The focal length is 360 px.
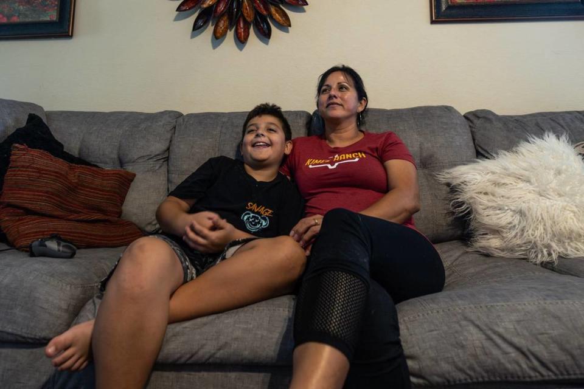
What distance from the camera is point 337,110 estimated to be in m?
1.32

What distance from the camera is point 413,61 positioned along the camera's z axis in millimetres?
1787

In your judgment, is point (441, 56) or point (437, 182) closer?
point (437, 182)

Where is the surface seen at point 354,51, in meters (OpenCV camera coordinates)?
(0.32, -0.72, 1.80)

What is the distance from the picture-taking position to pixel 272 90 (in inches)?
72.6

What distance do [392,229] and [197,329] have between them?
1.68 ft

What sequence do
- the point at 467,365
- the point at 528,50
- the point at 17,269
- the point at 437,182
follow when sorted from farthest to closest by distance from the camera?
the point at 528,50 → the point at 437,182 → the point at 17,269 → the point at 467,365

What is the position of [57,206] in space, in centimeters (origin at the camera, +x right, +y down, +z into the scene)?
(-82, 4, 125)

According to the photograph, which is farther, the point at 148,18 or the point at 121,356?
the point at 148,18

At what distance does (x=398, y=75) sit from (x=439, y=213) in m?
0.79

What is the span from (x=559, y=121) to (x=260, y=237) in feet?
4.52

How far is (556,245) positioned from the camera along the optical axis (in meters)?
1.09

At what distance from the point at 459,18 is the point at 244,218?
148cm

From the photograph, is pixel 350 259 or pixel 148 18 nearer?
pixel 350 259

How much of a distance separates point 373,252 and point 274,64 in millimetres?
1327

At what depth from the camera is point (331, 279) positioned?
686 mm

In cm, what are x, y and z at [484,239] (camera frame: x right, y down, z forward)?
(67, 15, 124)

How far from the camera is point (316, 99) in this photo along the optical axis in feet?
5.95

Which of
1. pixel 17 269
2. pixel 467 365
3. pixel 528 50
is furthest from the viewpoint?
pixel 528 50

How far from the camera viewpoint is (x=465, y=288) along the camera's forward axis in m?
0.87

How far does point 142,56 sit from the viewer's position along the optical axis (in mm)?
1894

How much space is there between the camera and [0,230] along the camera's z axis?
1207mm

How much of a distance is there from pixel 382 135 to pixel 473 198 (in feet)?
1.29
